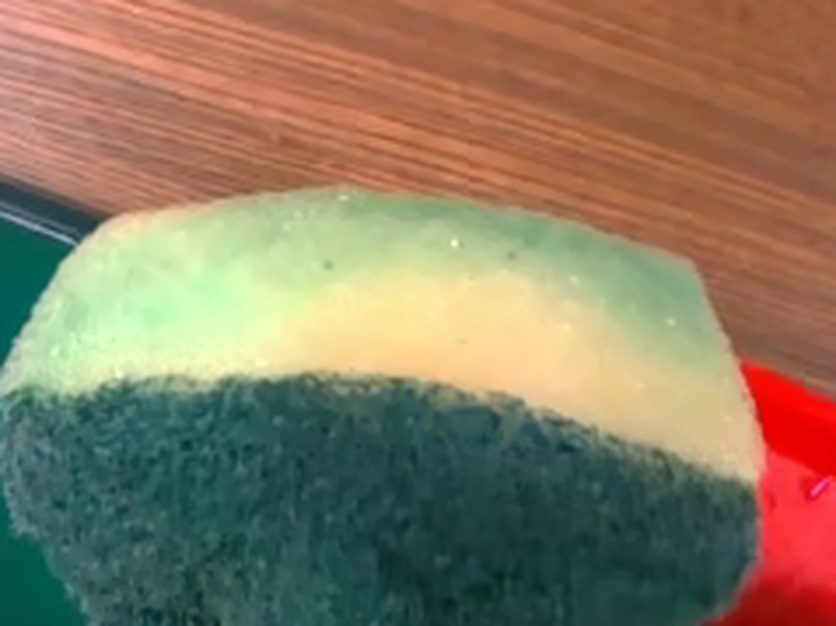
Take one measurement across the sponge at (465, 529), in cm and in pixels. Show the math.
Actual size ≈ 5.3 cm
Edge pixels: (67, 588), (752, 488)
Size in the image = √((752 − 67)² + (588 − 488)²) = 692 px
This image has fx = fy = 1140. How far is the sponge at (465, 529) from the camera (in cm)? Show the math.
Depth = focal length × actual size / size in the image = 1140 × 5.3 / 692 = 8.7 cm
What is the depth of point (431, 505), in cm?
8.3
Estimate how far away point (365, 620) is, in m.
0.08
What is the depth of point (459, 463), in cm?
8.2
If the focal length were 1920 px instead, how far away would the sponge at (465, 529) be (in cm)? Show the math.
Depth = focal length × actual size / size in the image = 1920 × 5.3 / 692 = 14.7 cm
